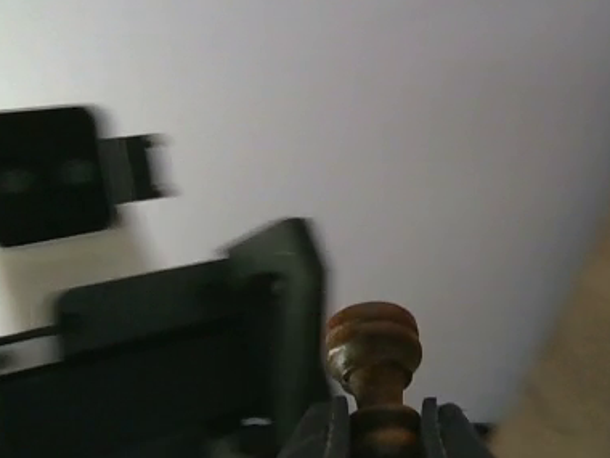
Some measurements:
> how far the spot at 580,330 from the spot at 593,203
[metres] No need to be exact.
0.17
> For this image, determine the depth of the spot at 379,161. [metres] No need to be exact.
0.63
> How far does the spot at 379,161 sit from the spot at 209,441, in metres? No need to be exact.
0.48
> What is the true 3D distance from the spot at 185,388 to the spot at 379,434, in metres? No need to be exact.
0.11
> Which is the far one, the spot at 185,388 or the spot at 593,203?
spot at 593,203
